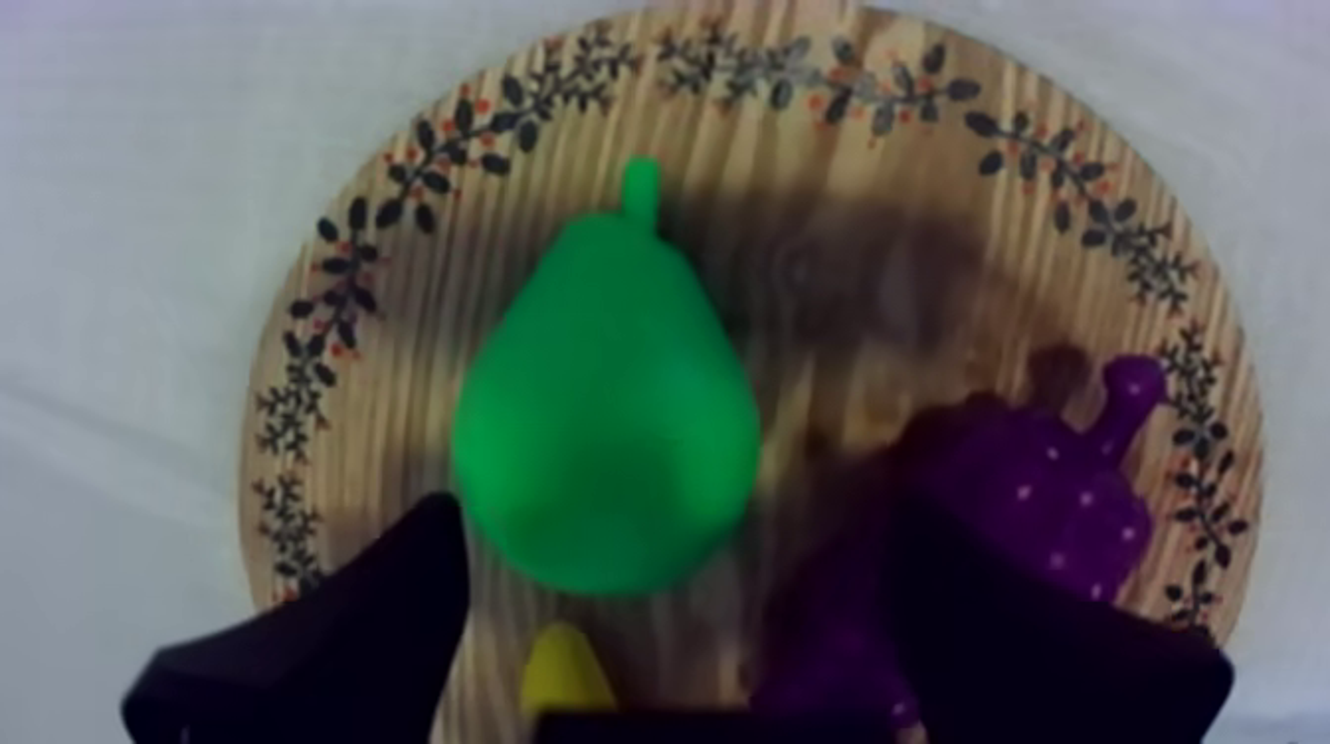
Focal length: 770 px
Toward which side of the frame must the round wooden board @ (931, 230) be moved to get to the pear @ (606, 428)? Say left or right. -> left
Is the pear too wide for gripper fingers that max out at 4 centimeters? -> yes
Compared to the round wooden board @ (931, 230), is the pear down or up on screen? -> down
